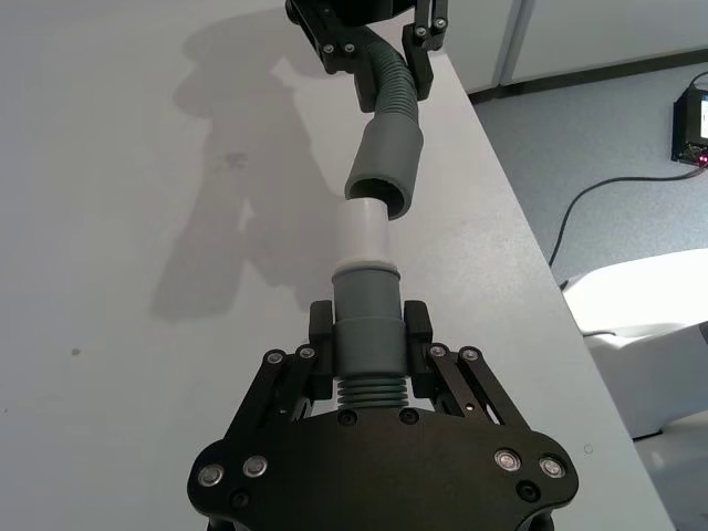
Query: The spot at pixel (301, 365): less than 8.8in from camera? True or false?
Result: True.
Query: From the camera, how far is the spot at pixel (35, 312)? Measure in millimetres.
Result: About 277mm.
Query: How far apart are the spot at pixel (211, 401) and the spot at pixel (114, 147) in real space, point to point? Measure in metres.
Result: About 0.253m.
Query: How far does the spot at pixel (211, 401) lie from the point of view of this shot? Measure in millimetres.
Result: About 252mm.
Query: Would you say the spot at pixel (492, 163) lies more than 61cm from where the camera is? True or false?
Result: False.
